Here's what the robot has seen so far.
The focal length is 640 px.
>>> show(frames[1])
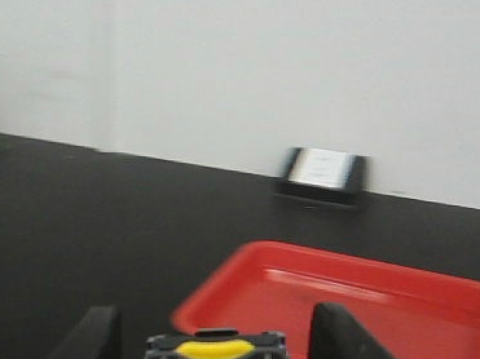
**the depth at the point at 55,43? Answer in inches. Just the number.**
55.0

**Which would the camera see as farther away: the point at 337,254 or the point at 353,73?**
point at 353,73

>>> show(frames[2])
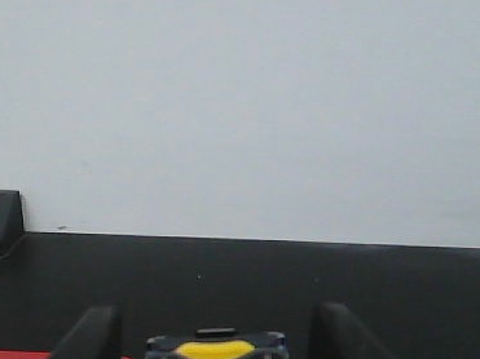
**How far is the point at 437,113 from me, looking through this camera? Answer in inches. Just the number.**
35.9

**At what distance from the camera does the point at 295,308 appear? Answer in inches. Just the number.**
31.0

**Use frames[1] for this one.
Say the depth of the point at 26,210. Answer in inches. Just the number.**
42.0

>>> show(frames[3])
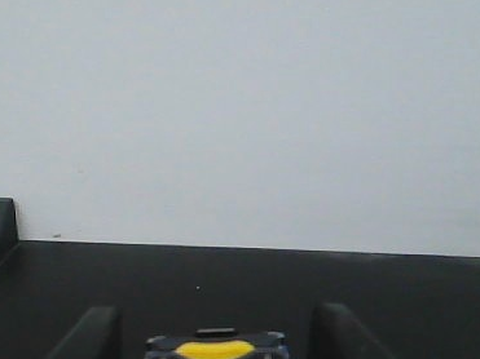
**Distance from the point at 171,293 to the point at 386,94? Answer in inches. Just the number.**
15.3

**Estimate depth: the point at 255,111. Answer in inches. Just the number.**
34.8

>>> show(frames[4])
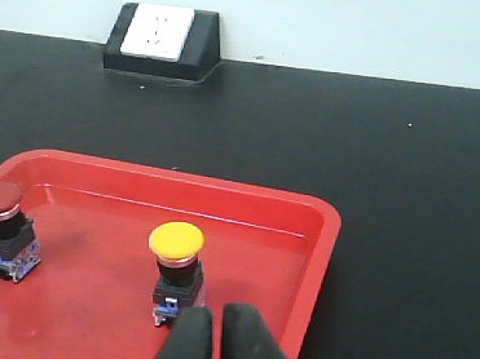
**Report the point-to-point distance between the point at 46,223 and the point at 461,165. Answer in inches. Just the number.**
16.6

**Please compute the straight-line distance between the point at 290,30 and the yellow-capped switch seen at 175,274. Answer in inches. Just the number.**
20.7

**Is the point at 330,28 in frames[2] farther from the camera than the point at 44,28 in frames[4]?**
no

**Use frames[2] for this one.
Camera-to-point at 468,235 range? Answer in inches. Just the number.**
38.6

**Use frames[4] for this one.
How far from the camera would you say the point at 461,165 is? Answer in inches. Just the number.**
26.7

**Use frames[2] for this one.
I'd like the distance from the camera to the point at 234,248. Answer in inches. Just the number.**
37.2

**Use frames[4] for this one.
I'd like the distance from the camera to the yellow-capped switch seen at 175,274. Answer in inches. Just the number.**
17.5

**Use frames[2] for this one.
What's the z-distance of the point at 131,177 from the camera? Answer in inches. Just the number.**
37.6

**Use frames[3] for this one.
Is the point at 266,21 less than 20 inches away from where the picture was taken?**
no

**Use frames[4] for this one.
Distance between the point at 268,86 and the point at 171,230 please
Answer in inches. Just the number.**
17.3

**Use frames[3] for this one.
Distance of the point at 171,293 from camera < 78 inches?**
yes

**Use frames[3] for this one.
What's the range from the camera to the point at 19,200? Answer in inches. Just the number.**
36.9

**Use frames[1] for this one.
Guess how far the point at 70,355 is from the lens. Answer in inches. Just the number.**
3.7

